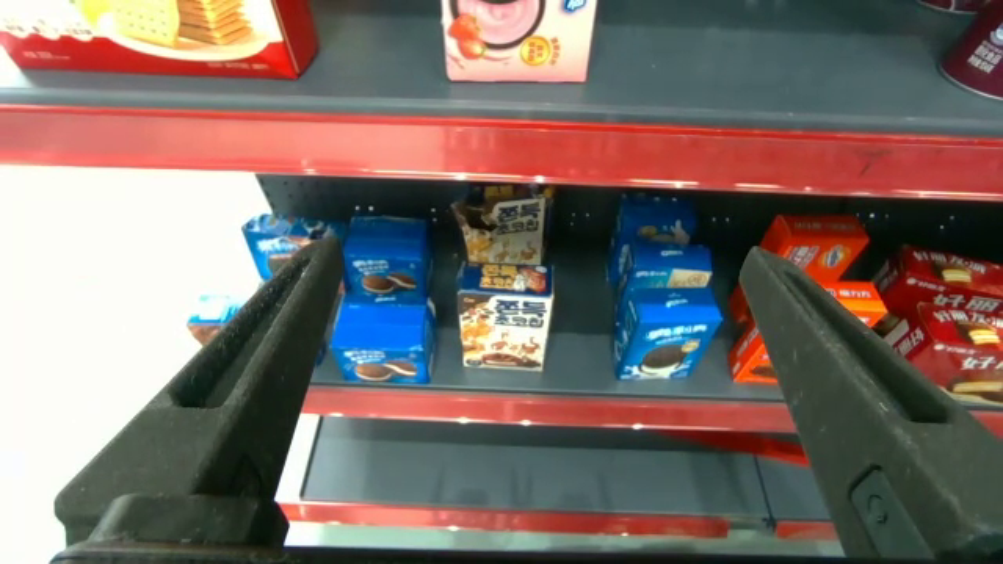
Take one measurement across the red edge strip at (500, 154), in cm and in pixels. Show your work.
Physical span ≈ 3.9 cm
Opposite edges: (500, 180), (502, 119)
Apparent span = √((502 - 500)² + (180 - 119)²) = 61 px
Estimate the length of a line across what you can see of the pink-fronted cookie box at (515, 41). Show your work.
Physical span ≈ 9.2 cm
Opposite edges: (445, 41), (590, 41)
Apparent span = 590 - 445 = 145 px
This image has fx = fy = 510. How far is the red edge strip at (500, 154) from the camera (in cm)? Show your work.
Distance from the camera = focal length · physical span / apparent span = 510 · 3.9 / 61 = 32.6 cm
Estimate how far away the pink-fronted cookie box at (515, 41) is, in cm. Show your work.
Distance from the camera = focal length · physical span / apparent span = 510 · 9.2 / 145 = 32.4 cm
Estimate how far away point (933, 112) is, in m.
0.344
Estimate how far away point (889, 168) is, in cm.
32.2
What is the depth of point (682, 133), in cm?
31.2
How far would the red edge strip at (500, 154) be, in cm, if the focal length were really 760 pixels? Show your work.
Distance from the camera = focal length · physical span / apparent span = 760 · 3.9 / 61 = 48.6 cm
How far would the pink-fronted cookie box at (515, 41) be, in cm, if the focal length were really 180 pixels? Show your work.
Distance from the camera = focal length · physical span / apparent span = 180 · 9.2 / 145 = 11.4 cm
